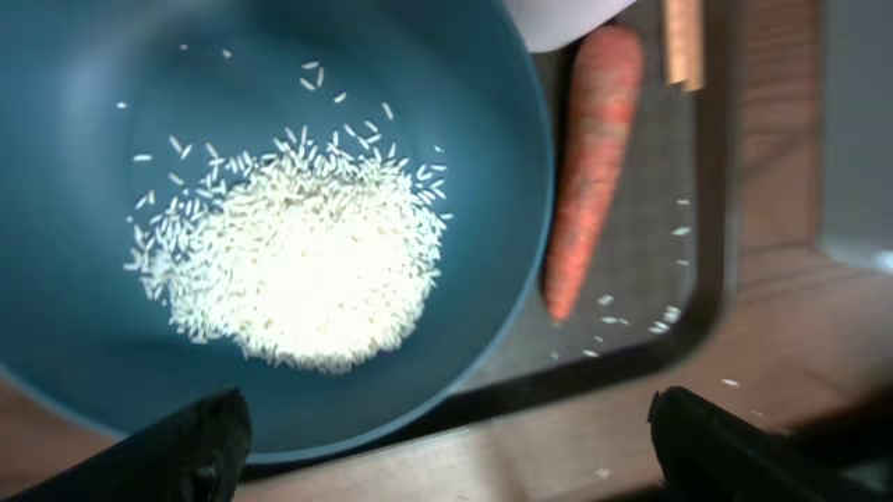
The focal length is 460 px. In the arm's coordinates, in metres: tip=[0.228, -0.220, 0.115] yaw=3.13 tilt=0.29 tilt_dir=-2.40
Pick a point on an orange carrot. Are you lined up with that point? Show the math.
Orange carrot: pixel (606, 81)
Going straight down, the gripper lands at: (395, 263)
Error right in the picture ≈ 0.085 m
Error up in the picture ≈ 0.077 m
Picture right, in the arm's axes = (cos(yaw), sin(yaw)) = (cos(3.13), sin(3.13)) = (-1.000, 0.012)
Picture up, in the arm's axes = (-sin(yaw), cos(yaw)) = (-0.012, -1.000)
Move = error right × picture right + error up × picture up = 0.085 × (-1.000, 0.012) + 0.077 × (-0.012, -1.000) = (-0.086, -0.076) m
Target = tip + move = (0.228, -0.220) + (-0.086, -0.076) = (0.142, -0.296) m
Length of the move = √((-0.086)² + (-0.076)²) = 0.115 m
Lined up (within 0.02 m)? 0.115 ≥ 0.02, so no
